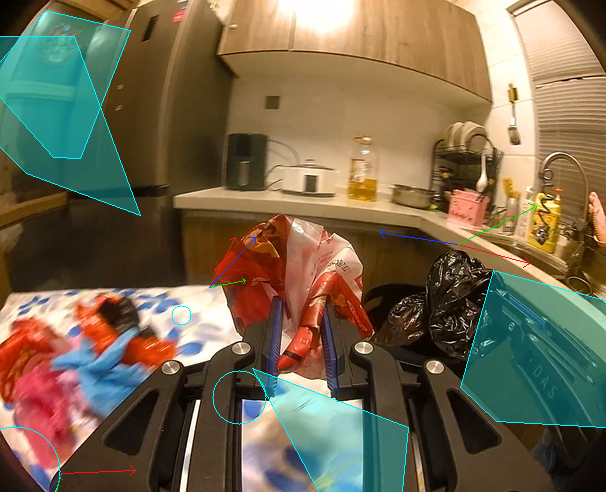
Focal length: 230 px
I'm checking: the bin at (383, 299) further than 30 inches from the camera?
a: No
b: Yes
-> a
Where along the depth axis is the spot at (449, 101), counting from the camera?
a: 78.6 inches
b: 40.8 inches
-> b
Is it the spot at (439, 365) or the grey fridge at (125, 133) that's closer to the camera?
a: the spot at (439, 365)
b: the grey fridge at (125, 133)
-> a
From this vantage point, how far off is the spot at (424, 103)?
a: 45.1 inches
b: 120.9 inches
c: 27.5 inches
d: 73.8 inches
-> a
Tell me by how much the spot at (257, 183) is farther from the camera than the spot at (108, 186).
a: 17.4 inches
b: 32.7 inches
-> a
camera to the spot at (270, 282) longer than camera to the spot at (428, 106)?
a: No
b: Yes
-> a
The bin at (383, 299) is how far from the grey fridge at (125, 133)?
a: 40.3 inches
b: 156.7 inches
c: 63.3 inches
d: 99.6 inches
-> a
